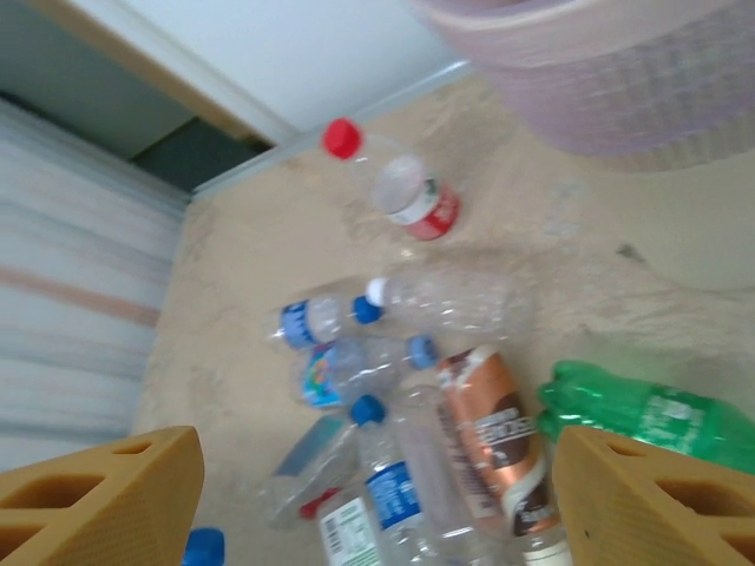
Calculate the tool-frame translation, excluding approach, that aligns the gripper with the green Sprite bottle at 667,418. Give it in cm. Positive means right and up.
[16.9, -12.2]
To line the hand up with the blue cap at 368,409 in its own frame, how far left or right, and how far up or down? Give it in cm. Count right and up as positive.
[-1.0, -23.0]
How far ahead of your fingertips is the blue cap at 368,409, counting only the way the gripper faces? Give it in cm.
26.3
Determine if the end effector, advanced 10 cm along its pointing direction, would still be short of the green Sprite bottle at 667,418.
yes
